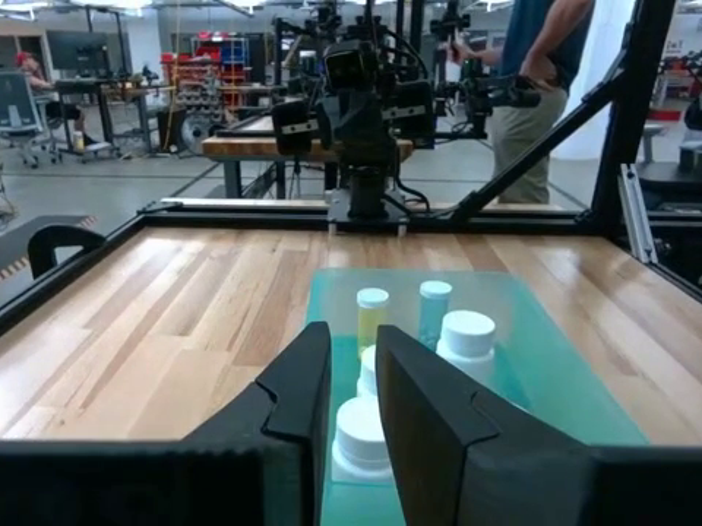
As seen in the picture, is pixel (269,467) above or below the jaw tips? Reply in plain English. In the picture, pixel (269,467) is below the jaw tips.
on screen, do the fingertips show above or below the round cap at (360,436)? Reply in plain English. The fingertips appear above the round cap at (360,436) in the shot.
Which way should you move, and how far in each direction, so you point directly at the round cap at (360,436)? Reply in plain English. Jog 0.013 m right and 0.105 m down.
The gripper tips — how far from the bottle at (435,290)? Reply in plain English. Something like 0.322 m.
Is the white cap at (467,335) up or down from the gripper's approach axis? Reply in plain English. You'd move down.
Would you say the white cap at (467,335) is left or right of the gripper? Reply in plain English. Right.
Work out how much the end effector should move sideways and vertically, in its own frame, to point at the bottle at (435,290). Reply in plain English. Shift 0.096 m right and 0.106 m down.
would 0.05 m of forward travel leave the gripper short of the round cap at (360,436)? yep
